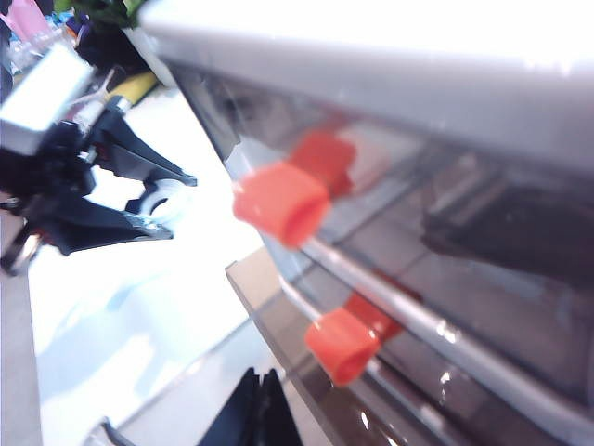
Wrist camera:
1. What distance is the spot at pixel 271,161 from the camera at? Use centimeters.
9.5 centimeters.
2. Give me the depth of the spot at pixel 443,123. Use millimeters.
46 millimeters.
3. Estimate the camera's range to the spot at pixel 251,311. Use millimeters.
242 millimeters.
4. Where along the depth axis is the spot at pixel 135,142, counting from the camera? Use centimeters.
34.2 centimeters.
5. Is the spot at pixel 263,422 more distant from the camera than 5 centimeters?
Yes.
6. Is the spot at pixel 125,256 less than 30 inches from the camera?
Yes.
